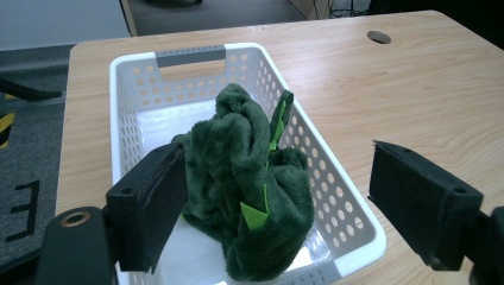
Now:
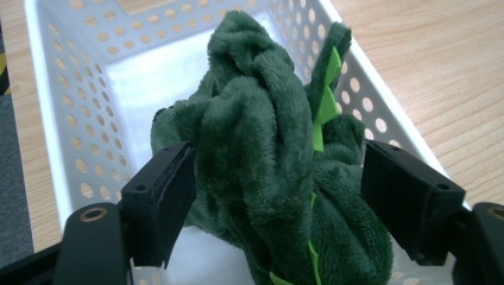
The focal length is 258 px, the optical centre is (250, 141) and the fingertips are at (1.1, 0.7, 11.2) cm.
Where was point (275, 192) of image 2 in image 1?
[248, 157]
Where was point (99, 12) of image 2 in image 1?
[147, 77]
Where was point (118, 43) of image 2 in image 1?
[151, 98]
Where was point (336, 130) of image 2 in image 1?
[289, 156]
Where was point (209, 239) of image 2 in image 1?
[195, 232]
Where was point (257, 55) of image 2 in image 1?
[243, 103]
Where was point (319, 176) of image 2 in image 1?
[275, 172]
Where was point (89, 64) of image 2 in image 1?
[130, 107]
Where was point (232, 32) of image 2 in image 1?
[231, 92]
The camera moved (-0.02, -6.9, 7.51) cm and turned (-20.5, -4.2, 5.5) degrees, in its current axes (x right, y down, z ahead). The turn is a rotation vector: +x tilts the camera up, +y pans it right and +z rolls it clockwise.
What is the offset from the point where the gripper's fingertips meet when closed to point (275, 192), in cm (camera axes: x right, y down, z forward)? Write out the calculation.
Match in image 1: (248, 157)
Lens distortion: small
With the camera's turn undone = (248, 157) rotated by (20.5, 4.2, -5.5) degrees = (264, 62)
Shift in y = 62 - 192 = -130 px
Pixels from centre = 62 - 141 = -79 px
Depth = (focal length × move down - pixels from centre × move ahead) / shift = (258 × (-6.9) - (-79) × 7.51) / (-130) = (-1780.2 - (-593.29)) / (-130) = -1186.91 / (-130) = 9.1 cm
Right of the camera = (x - centre x) × depth / focal length = (275 - 250) × 9.1 / 258 = 0.9 cm
Down from the camera = (y - centre y) × depth / focal length = (192 - 141) × 9.1 / 258 = 1.8 cm
From the fingertips = (right, down, depth) - fingertips = (0.9, 1.8, 9.1) - (1.1, 0.7, 11.2) = (-0.2, 1.1, -2.1) cm
Would the fingertips close on that exact spot? yes
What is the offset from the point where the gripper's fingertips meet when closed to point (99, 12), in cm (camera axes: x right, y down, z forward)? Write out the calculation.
Match in image 1: (147, 77)
Lens distortion: small
With the camera's turn undone = (147, 77) rotated by (20.5, 4.2, -5.5) degrees = (142, -20)
Shift in x = 142 - 99 = 43 px
Pixels from centre = 142 - 250 = -108 px
Depth = (focal length × move right - pixels from centre × move ahead) / shift = (258 × (-0.02) - (-108) × 7.51) / 43 = (-5.16 - (-811.08)) / 43 = 805.92 / 43 = 18.7 cm
Right of the camera ≈ -11.1 cm
Down from the camera ≈ -9.5 cm
From the fingertips = (right, down, depth) - fingertips = (-11.1, -9.5, 18.7) - (1.1, 0.7, 11.2) = (-12.2, -10.2, 7.5) cm
Would the fingertips close on that exact spot? no
